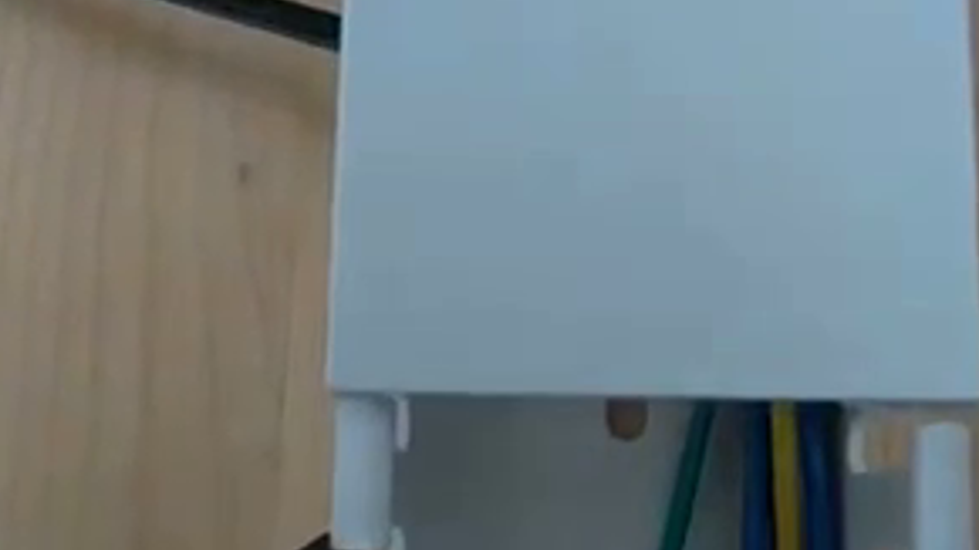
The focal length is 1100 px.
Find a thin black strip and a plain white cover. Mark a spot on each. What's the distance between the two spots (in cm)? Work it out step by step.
Thin black strip: pixel (241, 5), depth ≈ 13.7 cm
Plain white cover: pixel (653, 136), depth ≈ 8.8 cm
Offset across the image ≈ 5.4 cm
Depth offset = 13.7 - 8.8 = 4.9 cm
Straight-line distance = √(offset across the image² + depth offset²) = √(5.4² + 4.9²) = 7.3 cm
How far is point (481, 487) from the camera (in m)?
0.122
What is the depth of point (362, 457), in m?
0.089
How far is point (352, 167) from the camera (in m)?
0.087
